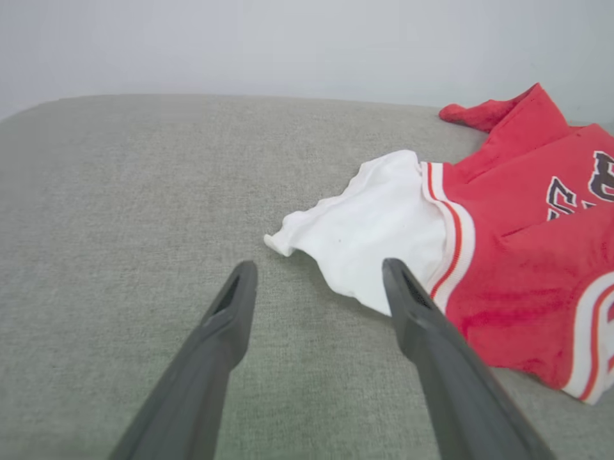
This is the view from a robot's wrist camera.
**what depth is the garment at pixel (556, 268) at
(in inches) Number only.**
7.3

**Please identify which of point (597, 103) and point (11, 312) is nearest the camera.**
point (11, 312)

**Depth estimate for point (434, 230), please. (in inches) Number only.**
7.4

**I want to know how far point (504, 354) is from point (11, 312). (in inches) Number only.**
10.7

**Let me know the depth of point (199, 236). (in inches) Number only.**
8.7

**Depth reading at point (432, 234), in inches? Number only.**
7.3

